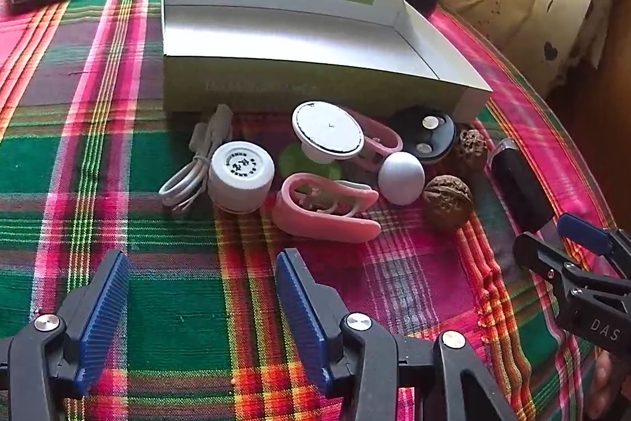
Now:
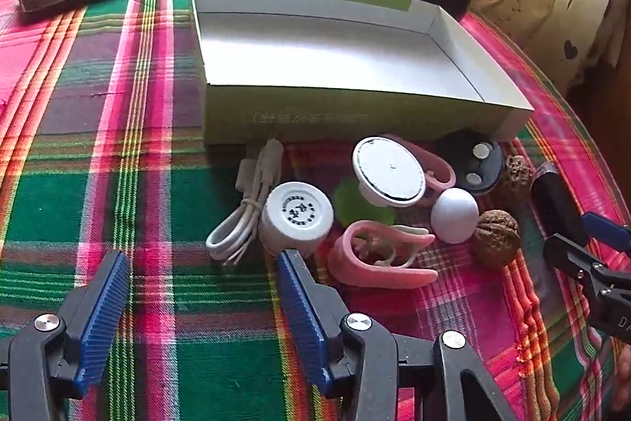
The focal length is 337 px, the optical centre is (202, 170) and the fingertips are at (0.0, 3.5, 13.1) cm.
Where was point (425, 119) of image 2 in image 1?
[377, 94]
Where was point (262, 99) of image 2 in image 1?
[216, 69]
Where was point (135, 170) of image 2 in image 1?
[101, 133]
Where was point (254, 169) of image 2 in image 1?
[205, 130]
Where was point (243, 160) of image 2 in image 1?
[197, 124]
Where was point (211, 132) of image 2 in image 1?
[170, 100]
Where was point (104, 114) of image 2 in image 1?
[79, 89]
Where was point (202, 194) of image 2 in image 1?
[159, 153]
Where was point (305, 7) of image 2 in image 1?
[272, 1]
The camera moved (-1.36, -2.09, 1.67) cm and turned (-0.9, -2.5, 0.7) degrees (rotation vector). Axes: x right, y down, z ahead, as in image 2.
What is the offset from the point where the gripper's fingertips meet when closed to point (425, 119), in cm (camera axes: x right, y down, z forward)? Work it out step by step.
In image 1: (377, 94)
Lens distortion: noticeable, but triangulation still works here
With the camera's turn undone = (377, 94) rotated by (0.9, 2.5, -0.7) degrees = (396, 84)
Parallax in y = 84 - 119 = -35 px
Pixels from centre = 84 - 170 = -86 px
Depth = (focal length · move down - pixels from centre · move ahead) / parallax = (337 · (-2.09) - (-86) · 1.67) / (-35) = (-704.33 - (-143.62)) / (-35) = -560.71 / (-35) = 16.0 cm
Right of the camera ≈ 12.7 cm
Down from the camera ≈ -2.9 cm
Offset = (right, down, depth) - fingertips = (12.7, -2.9, 16.0) - (0.0, 3.5, 13.1) = (12.7, -6.4, 2.9) cm
Is that point where the fingertips would close? no
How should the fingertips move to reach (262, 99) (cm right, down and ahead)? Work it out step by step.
In image 1: (216, 69)
Lens distortion: small
With the camera's turn undone = (216, 69) rotated by (0.9, 2.5, -0.7) degrees = (230, 63)
Parallax in y = 63 - 99 = -36 px
Pixels from centre = 63 - 170 = -107 px
Depth = (focal length · move down - pixels from centre · move ahead) / parallax = (337 · (-2.09) - (-107) · 1.67) / (-36) = (-704.33 - (-178.69)) / (-36) = -525.64 / (-36) = 14.6 cm
Right of the camera ≈ 2.7 cm
Down from the camera ≈ -3.2 cm
Offset = (right, down, depth) - fingertips = (2.7, -3.2, 14.6) - (0.0, 3.5, 13.1) = (2.7, -6.7, 1.5) cm
Is that point where the fingertips would close? no
